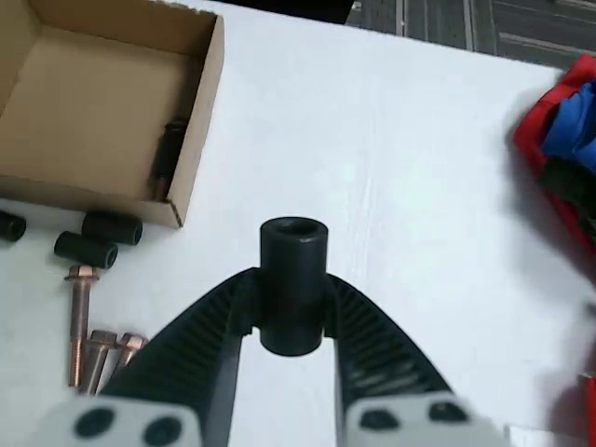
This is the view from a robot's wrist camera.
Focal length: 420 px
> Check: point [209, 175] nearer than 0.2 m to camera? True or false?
false
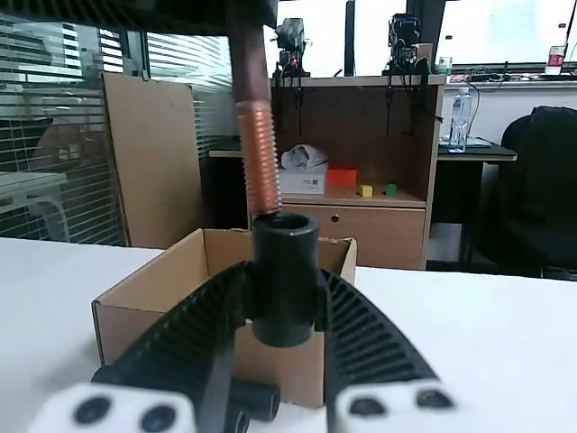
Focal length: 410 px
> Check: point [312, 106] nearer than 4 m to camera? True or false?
true
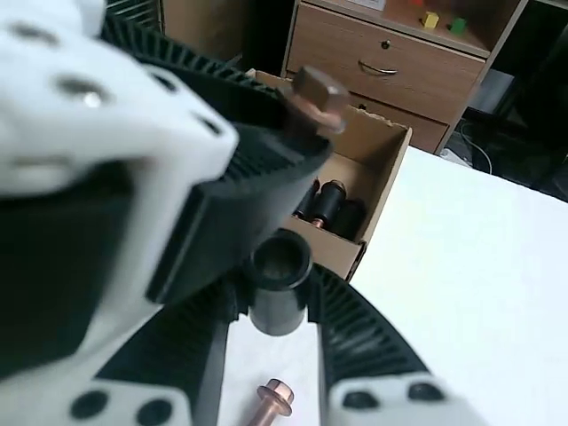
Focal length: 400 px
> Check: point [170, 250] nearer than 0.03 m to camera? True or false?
false
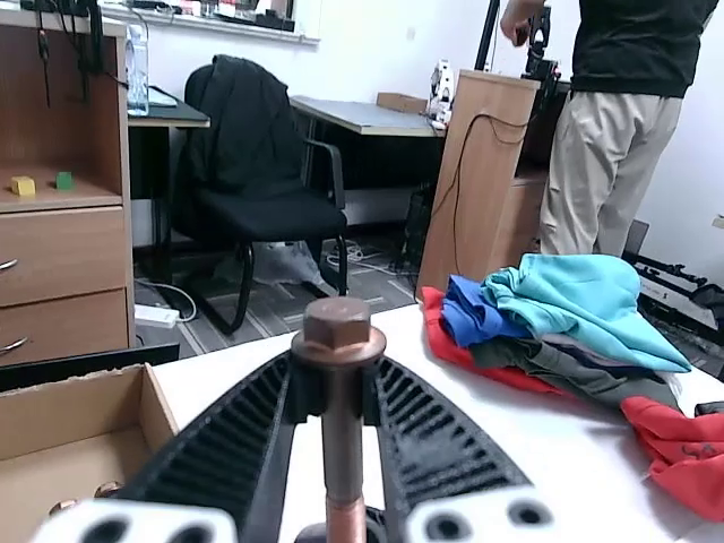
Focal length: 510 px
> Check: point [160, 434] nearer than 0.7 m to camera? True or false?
true
